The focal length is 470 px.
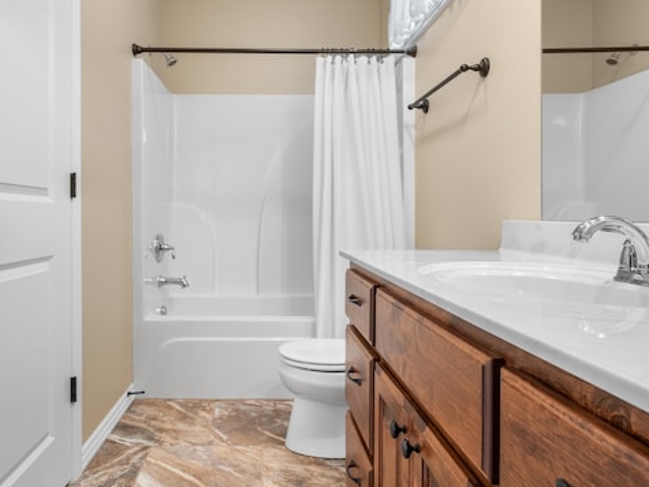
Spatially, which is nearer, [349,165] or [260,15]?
[349,165]

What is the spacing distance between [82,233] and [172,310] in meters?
1.34

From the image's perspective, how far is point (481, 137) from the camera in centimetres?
177

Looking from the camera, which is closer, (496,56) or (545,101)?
(545,101)

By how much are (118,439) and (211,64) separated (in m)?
2.43

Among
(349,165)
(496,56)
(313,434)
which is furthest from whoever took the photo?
(349,165)

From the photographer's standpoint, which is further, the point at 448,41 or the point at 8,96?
the point at 448,41

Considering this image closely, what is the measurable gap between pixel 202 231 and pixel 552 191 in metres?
2.42

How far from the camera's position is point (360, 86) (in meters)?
2.46

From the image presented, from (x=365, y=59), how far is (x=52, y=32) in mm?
1527

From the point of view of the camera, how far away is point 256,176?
3305 millimetres

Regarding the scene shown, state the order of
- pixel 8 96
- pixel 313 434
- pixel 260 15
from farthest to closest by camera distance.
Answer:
pixel 260 15
pixel 313 434
pixel 8 96

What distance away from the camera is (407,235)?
8.35 feet

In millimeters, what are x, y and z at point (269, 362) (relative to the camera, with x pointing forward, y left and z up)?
(2546, 298, -630)

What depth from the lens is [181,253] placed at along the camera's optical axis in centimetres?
325

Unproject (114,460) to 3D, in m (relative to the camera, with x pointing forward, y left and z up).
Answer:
(1.84, 0.83, -0.85)

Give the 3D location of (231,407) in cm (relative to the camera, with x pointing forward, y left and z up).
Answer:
(241, 48, -82)

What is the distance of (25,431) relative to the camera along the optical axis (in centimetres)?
133

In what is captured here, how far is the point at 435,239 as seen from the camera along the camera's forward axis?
2287 mm

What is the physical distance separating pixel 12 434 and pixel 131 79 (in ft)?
5.70

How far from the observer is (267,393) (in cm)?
252

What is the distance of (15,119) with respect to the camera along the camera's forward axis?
1.24 m

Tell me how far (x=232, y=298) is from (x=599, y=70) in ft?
8.42
